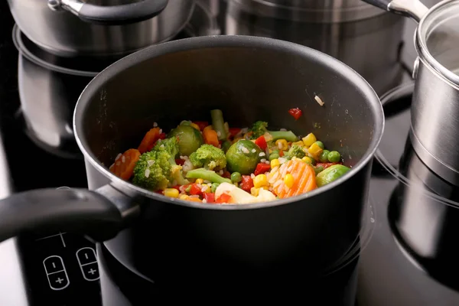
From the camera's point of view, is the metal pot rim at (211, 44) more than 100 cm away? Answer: No
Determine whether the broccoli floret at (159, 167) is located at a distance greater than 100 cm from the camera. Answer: No
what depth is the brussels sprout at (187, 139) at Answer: 73.7 cm
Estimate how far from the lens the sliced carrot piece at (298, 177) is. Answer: 68.8 cm
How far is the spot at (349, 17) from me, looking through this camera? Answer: 90.9 cm
